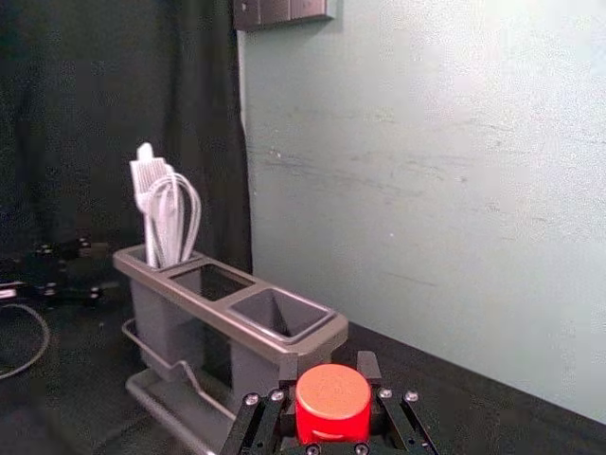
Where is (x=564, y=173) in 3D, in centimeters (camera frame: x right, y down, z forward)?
(41.8, -8.7, 58.9)

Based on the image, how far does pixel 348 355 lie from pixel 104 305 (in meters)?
0.378

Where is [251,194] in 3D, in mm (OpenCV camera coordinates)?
(-141, -93, 1035)

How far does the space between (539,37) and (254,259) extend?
823 millimetres

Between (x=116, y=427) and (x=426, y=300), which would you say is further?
(x=426, y=300)

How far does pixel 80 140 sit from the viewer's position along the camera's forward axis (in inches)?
31.19

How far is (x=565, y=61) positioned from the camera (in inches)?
21.83

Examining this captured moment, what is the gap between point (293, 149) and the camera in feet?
2.979

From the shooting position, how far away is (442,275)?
755 millimetres

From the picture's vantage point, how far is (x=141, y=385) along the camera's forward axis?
39.9 cm

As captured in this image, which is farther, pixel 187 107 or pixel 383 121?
pixel 187 107

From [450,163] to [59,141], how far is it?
2.584ft

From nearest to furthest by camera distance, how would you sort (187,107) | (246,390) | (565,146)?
(246,390) < (565,146) < (187,107)

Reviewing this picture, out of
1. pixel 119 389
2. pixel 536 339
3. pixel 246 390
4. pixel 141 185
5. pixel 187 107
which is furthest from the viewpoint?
pixel 187 107

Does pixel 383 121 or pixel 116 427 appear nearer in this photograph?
pixel 116 427

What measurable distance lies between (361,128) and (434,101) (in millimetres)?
158

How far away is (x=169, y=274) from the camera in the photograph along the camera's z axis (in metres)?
0.318

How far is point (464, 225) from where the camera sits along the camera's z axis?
0.705m

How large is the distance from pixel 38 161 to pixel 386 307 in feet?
2.636

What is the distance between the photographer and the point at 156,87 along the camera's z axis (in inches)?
33.65

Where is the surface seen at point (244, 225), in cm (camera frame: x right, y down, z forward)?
(-16.0, -0.9, 103.6)

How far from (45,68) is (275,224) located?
1.952ft

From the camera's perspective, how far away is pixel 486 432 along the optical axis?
0.367 meters
